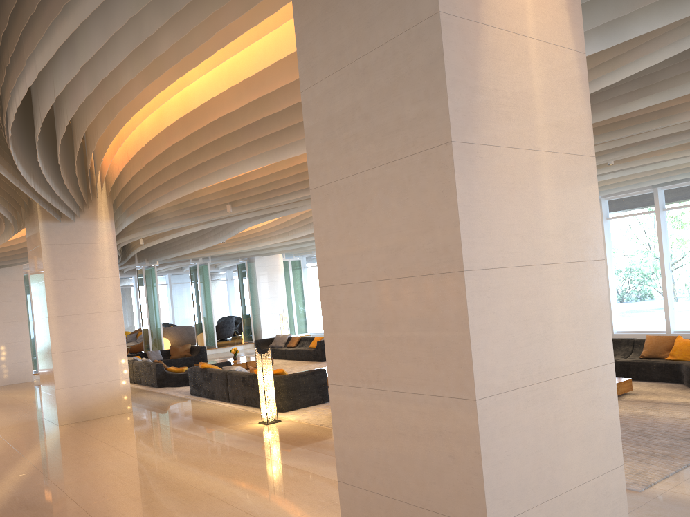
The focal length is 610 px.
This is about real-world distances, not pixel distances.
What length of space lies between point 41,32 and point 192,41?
4.15 feet

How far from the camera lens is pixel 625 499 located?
3.58 meters

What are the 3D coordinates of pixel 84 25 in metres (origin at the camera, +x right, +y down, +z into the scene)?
(-1.79, -1.60, 4.38)

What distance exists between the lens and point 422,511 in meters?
3.23

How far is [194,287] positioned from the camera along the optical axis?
23.2m

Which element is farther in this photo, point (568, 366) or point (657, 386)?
point (657, 386)

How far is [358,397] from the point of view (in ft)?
12.0

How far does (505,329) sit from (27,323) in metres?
19.2

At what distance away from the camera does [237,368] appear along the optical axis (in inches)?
449

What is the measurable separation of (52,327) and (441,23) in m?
9.69

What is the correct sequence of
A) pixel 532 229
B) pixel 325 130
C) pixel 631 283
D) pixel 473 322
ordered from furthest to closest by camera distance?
pixel 631 283
pixel 325 130
pixel 532 229
pixel 473 322

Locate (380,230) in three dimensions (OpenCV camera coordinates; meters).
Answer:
(0.20, -0.15, 3.42)

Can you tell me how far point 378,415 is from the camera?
11.5 ft

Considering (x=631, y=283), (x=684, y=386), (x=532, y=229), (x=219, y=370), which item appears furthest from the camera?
(x=631, y=283)

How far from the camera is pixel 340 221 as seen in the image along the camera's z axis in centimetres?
371

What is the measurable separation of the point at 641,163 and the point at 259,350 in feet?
40.8

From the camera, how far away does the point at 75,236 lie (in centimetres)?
1103

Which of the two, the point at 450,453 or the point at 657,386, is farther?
the point at 657,386

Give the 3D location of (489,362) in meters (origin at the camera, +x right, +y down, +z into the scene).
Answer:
(0.71, 0.51, 2.98)

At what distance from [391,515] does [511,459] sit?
33.8 inches

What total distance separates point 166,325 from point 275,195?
18602 mm

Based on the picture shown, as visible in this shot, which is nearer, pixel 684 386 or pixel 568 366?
pixel 568 366

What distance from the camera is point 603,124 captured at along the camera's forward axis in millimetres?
7965
